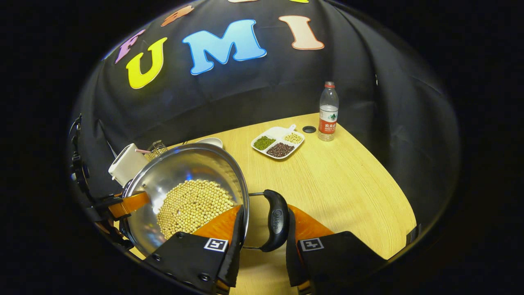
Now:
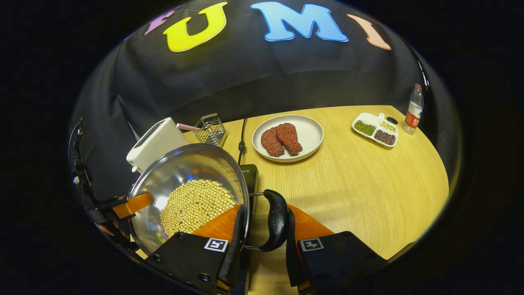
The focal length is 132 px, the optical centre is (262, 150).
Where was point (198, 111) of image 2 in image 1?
[154, 137]
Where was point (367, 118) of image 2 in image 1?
[273, 132]
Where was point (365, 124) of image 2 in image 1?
[268, 139]
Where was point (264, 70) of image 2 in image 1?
[193, 101]
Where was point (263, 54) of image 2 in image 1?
[191, 87]
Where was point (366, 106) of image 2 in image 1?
[287, 118]
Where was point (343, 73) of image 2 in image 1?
[259, 92]
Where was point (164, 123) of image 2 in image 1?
[130, 147]
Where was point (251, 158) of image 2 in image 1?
hidden
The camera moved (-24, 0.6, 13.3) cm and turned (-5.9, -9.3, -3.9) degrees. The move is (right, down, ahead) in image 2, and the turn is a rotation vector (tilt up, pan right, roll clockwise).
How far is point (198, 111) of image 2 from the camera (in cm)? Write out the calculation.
Same point in image 1: (154, 137)
Lens distortion: too large to triangulate
Estimated depth ≈ 57.3 cm
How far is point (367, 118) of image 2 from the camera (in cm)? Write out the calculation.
Same point in image 1: (273, 132)
Lens distortion: too large to triangulate
Estimated depth ≈ 35.1 cm
